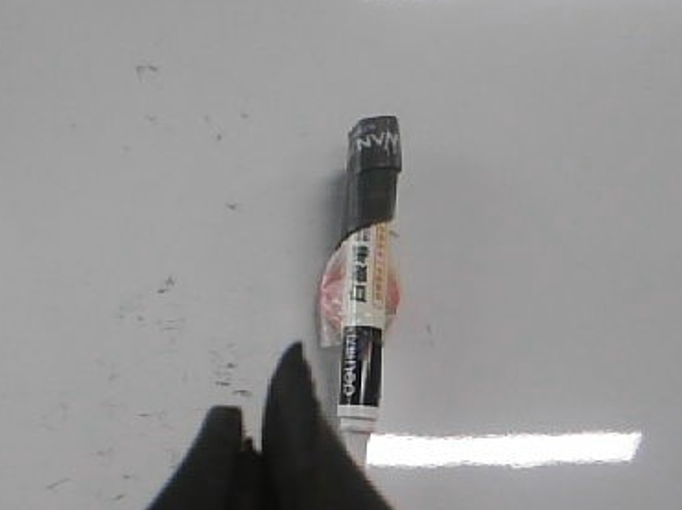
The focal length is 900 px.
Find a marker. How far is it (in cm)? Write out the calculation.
Position in the image: (375, 151)
Edges: (356, 437), (377, 117)
Apparent size = √((377 - 356)² + (437 - 117)²) = 321 px
Real size ≈ 11.6 cm
Depth = focal length × real size / apparent size = 900 × 11.6 / 321 = 32.5 cm
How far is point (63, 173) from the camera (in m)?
0.360
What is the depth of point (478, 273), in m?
0.350
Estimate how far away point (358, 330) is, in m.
0.319
